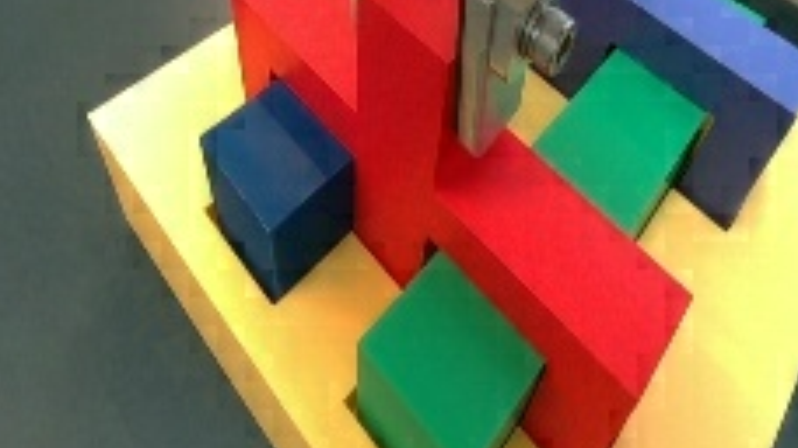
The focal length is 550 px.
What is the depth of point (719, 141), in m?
0.195
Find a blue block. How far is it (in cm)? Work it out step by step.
Pixel: (281, 183)
Endpoints: (223, 229), (338, 143)
Apparent span = √((338 - 223)² + (229 - 143)²) = 144 px
Real span ≈ 4.6 cm
Depth = focal length · real span / apparent span = 550 · 4.6 / 144 = 17.6 cm
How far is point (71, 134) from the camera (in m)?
0.269
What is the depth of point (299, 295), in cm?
17.7
